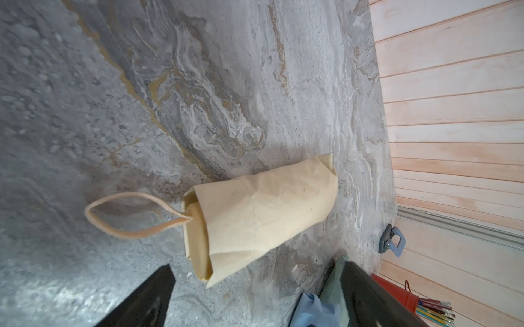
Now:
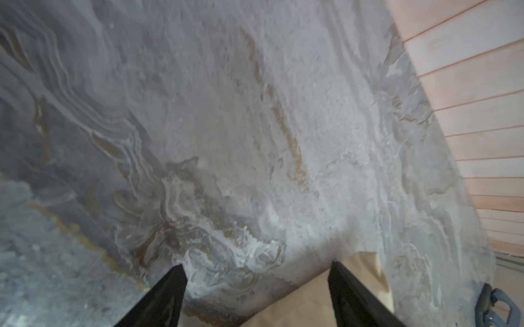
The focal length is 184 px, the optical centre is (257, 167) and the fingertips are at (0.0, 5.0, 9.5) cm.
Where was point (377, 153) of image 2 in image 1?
[338, 89]
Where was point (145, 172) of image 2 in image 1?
[160, 10]
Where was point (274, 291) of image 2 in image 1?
[254, 168]
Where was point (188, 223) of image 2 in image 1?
[194, 79]
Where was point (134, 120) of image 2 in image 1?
out of view
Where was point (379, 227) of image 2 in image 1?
[331, 151]
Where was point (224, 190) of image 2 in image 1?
[224, 63]
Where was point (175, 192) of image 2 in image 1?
[185, 44]
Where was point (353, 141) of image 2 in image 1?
[323, 69]
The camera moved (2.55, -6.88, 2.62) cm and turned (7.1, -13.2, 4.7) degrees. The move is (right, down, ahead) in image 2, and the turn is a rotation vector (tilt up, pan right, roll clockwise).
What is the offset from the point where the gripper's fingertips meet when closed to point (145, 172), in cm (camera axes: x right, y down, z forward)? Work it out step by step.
Same point in image 1: (160, 10)
Lens distortion: small
With the camera's turn undone = (160, 10) rotated by (-7.1, 13.2, -4.7) degrees = (205, 62)
Disparity in y = 62 - 172 = -110 px
Pixels from centre = 62 - 167 = -105 px
Depth = (focal length * move down - pixels from centre * move ahead) / disparity = (184 * (-6.88) - (-105) * 2.62) / (-110) = (-1265.92 - (-275.1)) / (-110) = -990.82 / (-110) = 9.0 cm
Right of the camera = (x - centre x) * depth / focal length = (145 - 257) * 9.0 / 184 = -5.5 cm
Down from the camera = (y - centre y) * depth / focal length = (172 - 167) * 9.0 / 184 = 0.2 cm
From the fingertips = (right, down, depth) - fingertips = (-5.5, 0.2, 9.0) - (0.0, 5.0, 9.5) = (-5.5, -4.8, -0.5) cm
If I closed now, would that point be between the fingertips? no
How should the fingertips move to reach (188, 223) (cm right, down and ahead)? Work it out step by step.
Same point in image 1: (194, 79)
Lens distortion: small
With the camera's turn undone = (194, 79) rotated by (-7.1, 13.2, -4.7) degrees = (235, 112)
Disparity in y = 112 - 223 = -111 px
Pixels from centre = 112 - 167 = -55 px
Depth = (focal length * move down - pixels from centre * move ahead) / disparity = (184 * (-6.88) - (-55) * 2.62) / (-111) = (-1265.92 - (-144.1)) / (-111) = -1121.82 / (-111) = 10.1 cm
Right of the camera ~ -3.8 cm
Down from the camera ~ 2.9 cm
From the fingertips = (right, down, depth) - fingertips = (-3.8, 2.9, 10.1) - (0.0, 5.0, 9.5) = (-3.8, -2.1, 0.6) cm
If I closed now, would that point be between the fingertips? no
